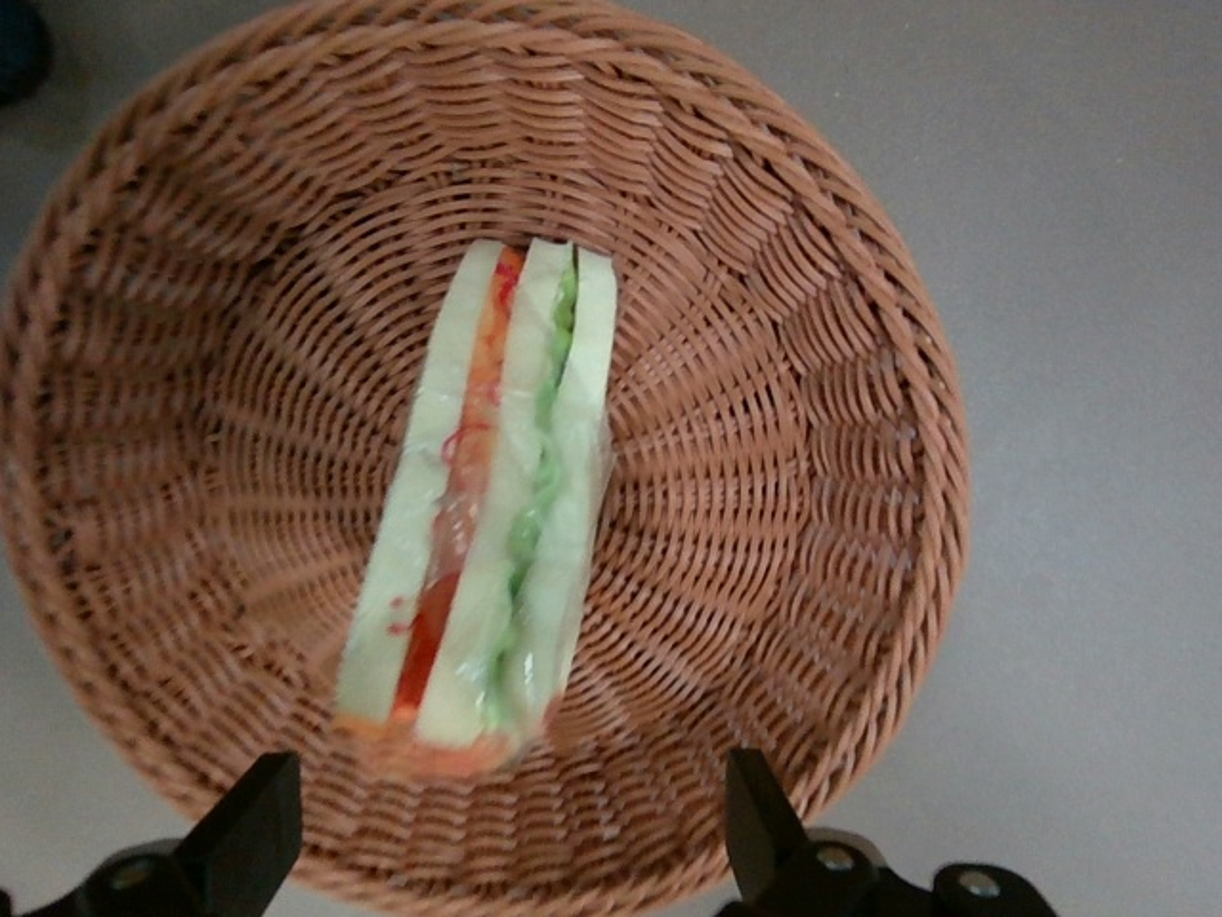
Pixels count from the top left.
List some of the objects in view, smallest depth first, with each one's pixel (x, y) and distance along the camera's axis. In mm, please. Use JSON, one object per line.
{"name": "wrapped sandwich", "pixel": [461, 648], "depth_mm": 154}
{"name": "brown wicker basket", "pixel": [216, 321], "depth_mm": 248}

